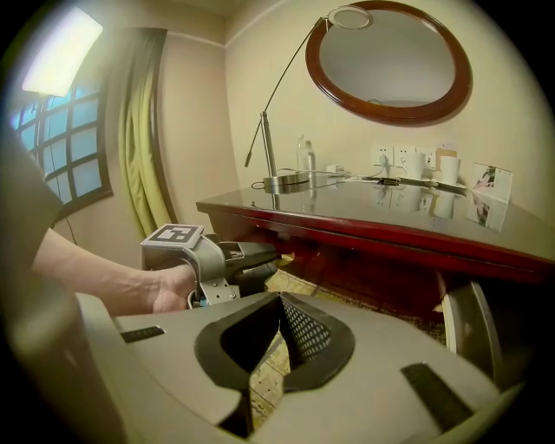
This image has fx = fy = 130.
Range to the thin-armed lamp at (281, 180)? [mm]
439 millimeters
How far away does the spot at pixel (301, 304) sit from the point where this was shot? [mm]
87 millimeters
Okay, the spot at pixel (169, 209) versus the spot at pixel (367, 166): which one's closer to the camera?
the spot at pixel (367, 166)
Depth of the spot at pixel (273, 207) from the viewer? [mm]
190 millimeters
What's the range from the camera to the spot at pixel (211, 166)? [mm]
900 millimeters
